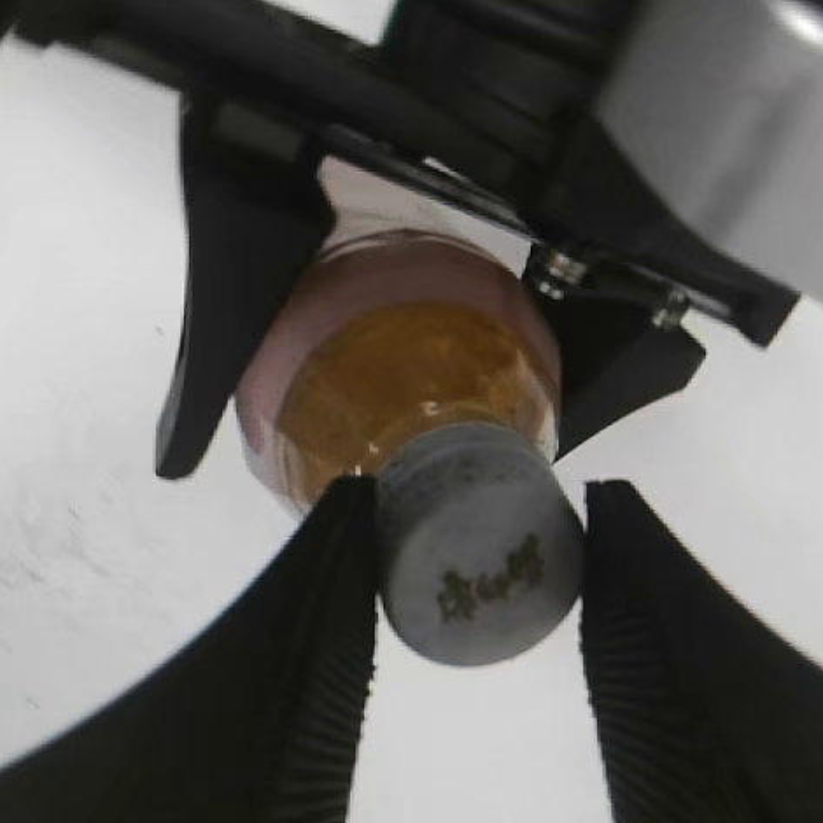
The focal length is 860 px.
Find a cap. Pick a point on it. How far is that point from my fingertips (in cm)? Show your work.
Where the fingertips would meet: at (484, 550), depth ≈ 12.1 cm
Cap: at (482, 547), depth ≈ 10.5 cm
Forward = object depth - fingertip depth = 10.5 - 12.1 = -1.6 cm
Right of the fingertips ≈ 0.0 cm
Down from the fingertips ≈ -0.4 cm
Distance = sqrt(forward^2 + right^2 + down^2) = sqrt((-1.6)^2 + 0.0^2 + (-0.4)^2) = 1.6 cm
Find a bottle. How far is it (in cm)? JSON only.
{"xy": [405, 368], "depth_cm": 13.0}
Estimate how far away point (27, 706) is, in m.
0.337
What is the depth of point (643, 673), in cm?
8.4
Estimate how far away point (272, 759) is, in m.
0.063
